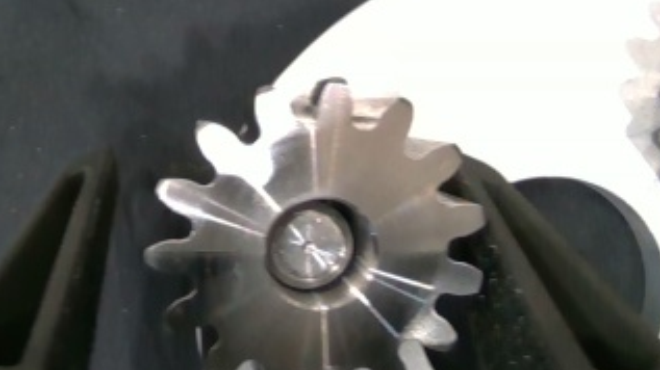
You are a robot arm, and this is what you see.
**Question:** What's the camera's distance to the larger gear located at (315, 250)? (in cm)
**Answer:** Approximately 10.4 cm.

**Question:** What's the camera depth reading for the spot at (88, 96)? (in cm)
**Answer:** Approximately 12.8 cm.

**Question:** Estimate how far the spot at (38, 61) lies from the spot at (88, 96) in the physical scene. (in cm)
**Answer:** Approximately 1.2 cm.

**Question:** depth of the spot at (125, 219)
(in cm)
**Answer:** Approximately 13.2 cm.

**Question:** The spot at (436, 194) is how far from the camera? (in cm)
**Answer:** Approximately 10.5 cm.

